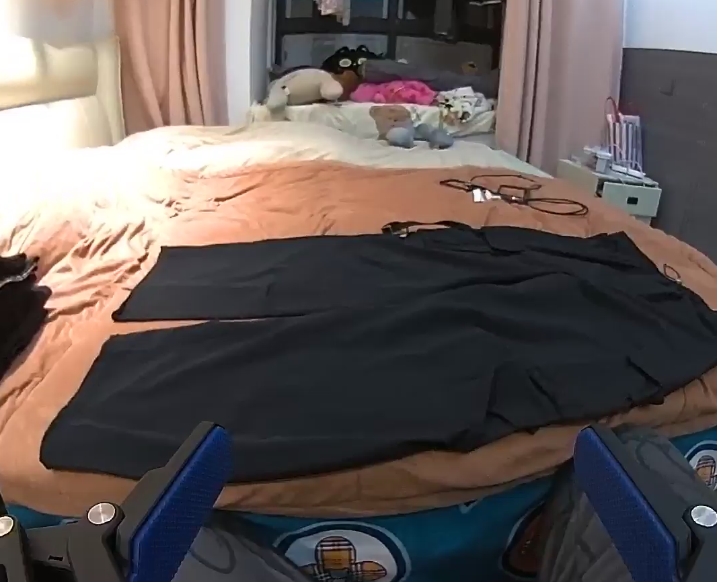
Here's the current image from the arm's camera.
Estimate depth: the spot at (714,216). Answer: Roughly 1218 millimeters from the viewpoint.
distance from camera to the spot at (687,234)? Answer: I'd estimate 1385 millimeters.
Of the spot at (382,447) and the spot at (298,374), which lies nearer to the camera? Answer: It looks like the spot at (382,447) is nearer.
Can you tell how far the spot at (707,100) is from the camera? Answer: The depth is 1127 millimeters.
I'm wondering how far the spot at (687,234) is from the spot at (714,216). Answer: Estimated: 181 millimeters.
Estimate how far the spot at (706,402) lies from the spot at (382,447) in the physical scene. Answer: 409 millimeters
